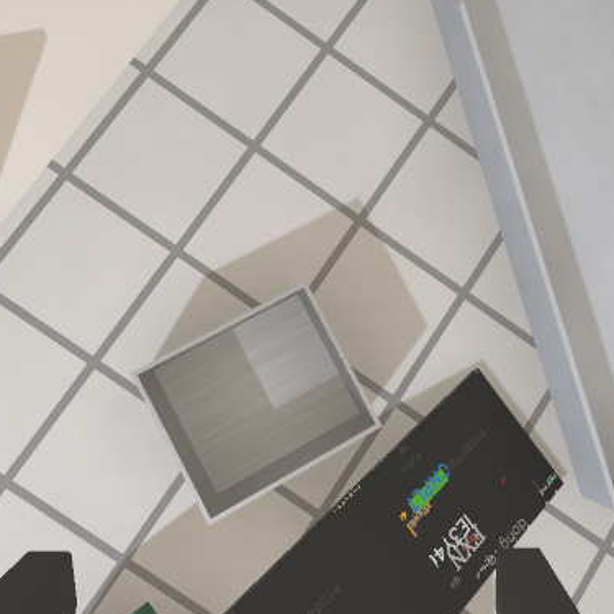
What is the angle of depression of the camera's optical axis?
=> approximately 85°
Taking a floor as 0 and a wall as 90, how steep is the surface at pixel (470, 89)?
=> approximately 90°
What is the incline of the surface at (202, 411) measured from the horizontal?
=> approximately 0°
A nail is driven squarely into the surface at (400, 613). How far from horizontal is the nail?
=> approximately 69°
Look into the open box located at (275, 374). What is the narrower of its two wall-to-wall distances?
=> approximately 58 millimetres
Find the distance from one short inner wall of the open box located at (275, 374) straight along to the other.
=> approximately 68 millimetres
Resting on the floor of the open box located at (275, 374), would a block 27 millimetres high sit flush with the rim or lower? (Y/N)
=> Y
